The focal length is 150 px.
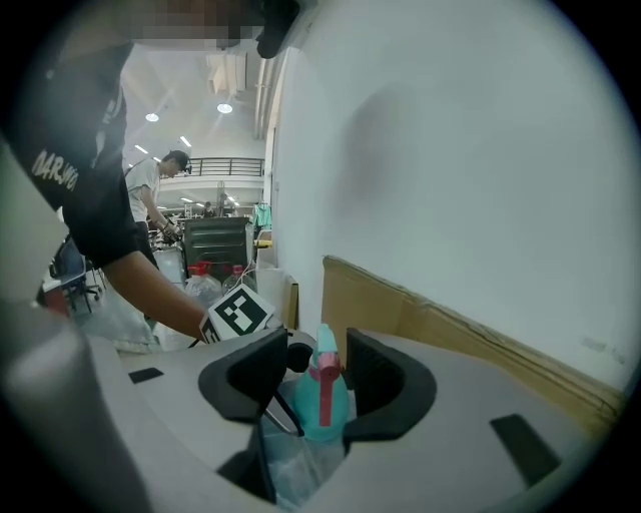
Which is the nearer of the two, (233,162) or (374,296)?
(374,296)

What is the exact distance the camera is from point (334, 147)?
379 mm

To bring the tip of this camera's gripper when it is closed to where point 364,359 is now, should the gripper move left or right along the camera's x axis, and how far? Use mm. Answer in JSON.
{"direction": "right", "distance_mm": 37}

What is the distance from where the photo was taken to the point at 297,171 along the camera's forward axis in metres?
0.767

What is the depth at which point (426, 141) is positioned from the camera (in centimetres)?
14.8

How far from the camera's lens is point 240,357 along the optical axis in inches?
2.31

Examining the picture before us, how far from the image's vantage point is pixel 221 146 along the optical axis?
195.77 inches

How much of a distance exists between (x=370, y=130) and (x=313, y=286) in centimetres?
51.0

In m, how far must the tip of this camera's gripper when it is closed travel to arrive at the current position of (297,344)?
0.140

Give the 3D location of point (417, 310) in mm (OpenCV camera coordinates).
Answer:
(124, 71, 161)

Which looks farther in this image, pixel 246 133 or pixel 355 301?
pixel 246 133

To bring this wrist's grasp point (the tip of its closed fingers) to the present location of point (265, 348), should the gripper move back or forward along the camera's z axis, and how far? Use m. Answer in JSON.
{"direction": "back", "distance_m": 0.033}

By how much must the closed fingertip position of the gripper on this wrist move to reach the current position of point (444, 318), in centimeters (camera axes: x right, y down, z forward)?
(14.4, 1.8, 2.0)

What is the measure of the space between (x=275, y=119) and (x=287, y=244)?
612.6 cm

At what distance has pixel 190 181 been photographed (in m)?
4.957

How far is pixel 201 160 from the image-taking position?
4831 mm

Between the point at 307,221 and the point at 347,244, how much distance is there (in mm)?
312

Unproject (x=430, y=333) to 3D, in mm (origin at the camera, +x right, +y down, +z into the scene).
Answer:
(131, 93, 139)

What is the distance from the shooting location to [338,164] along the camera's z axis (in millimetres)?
365

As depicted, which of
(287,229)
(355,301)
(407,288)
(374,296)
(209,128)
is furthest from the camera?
(209,128)

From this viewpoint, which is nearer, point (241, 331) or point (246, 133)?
point (241, 331)

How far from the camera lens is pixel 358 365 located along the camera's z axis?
8.9 cm

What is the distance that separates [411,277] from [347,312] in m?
0.180

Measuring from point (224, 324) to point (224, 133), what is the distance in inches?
311.35

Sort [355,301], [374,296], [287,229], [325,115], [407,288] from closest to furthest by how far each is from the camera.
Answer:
[407,288], [374,296], [355,301], [325,115], [287,229]

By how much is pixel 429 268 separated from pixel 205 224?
129.5 cm

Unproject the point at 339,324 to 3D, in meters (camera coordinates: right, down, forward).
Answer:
(0.056, 0.182, 0.361)
